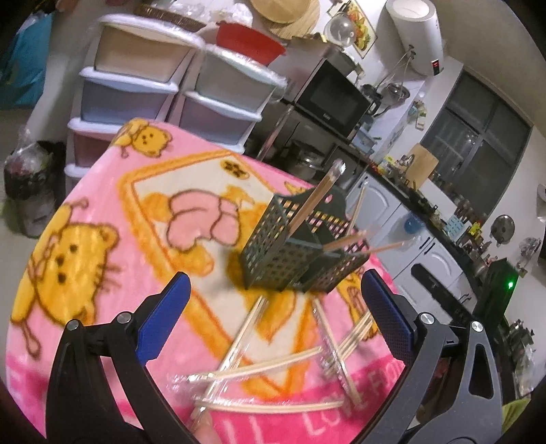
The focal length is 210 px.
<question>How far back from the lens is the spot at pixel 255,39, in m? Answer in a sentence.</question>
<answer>The spot at pixel 255,39 appears at a camera distance of 0.517 metres.</answer>
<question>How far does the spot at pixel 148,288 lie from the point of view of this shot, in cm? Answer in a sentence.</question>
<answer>From where the picture was taken, the spot at pixel 148,288 is about 20.3 centimetres away.</answer>
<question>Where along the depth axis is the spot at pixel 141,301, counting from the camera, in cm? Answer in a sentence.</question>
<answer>The spot at pixel 141,301 appears at a camera distance of 18.5 centimetres.</answer>
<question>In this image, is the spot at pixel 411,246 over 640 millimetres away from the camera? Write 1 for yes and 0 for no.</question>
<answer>1</answer>
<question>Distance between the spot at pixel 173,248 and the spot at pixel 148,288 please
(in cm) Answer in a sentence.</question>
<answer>Between the spot at pixel 173,248 and the spot at pixel 148,288, the distance is 7.5 centimetres.</answer>
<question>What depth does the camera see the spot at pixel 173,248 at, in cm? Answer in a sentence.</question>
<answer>In this image, the depth of the spot at pixel 173,248 is roughly 26.7 centimetres.</answer>
